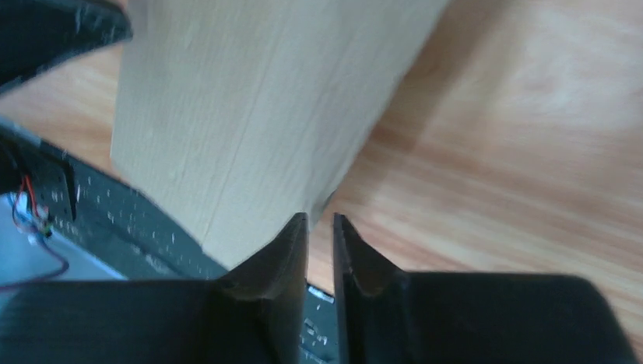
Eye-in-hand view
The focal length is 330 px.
Taking depth into account, what's the distance between the spot at x=441, y=151 and the spot at x=372, y=197? (Unit: centimeters)
=> 4.9
Under 10 centimetres from the camera, the spot at x=219, y=120?
=> No
Which of the spot at x=107, y=52 and the spot at x=279, y=211 is at the front, depth-wise?
=> spot at x=279, y=211
Estimate the camera's range to the spot at x=372, y=197. (Unit: centimeters)
=> 19.9
What depth does the camera see the spot at x=524, y=227 at? (Unit: centimeters)
=> 16.7
I'd like the distance from the camera to the spot at x=272, y=187. (Unit: centimeters)
=> 16.1
Any idea how far the spot at x=107, y=52 is from the spot at x=219, y=120? (Unit: centimeters)
=> 16.8
